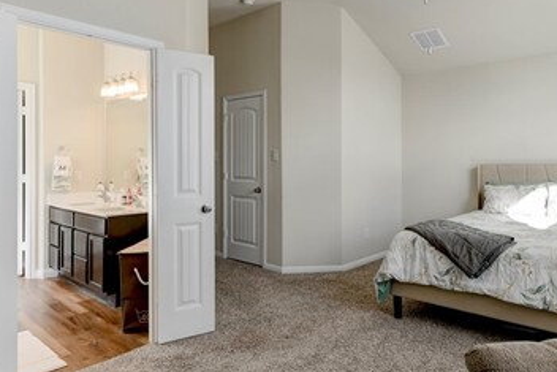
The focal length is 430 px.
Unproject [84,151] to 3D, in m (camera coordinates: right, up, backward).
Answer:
(-2.11, 0.41, -5.21)

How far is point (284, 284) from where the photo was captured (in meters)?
4.43

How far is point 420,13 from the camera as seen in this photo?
175 inches

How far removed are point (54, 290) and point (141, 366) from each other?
2093mm

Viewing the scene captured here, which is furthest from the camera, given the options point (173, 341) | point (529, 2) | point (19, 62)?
point (19, 62)

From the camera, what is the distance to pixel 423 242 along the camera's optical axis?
3.15 m

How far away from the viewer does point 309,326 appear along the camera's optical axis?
329 centimetres

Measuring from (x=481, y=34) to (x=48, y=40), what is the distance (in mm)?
4635

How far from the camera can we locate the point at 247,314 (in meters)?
3.63

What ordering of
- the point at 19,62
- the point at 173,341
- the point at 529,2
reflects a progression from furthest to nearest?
the point at 19,62 > the point at 529,2 > the point at 173,341

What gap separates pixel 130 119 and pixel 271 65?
170 cm

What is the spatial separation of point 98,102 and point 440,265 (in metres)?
4.26

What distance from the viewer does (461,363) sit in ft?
8.43

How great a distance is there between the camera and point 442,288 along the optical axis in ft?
9.94

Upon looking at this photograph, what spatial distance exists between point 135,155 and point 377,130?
9.46ft

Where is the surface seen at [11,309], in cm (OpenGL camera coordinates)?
(-136, -64, -254)

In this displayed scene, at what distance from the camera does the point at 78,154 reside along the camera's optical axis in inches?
203

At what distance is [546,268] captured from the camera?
99.9 inches

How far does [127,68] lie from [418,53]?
3443 millimetres

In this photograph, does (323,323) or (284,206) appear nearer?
(323,323)

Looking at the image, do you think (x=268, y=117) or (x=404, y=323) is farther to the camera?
(x=268, y=117)

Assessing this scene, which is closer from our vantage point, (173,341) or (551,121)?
(173,341)

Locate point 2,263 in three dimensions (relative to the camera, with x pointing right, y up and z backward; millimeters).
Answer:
(-1388, -390, -2492)
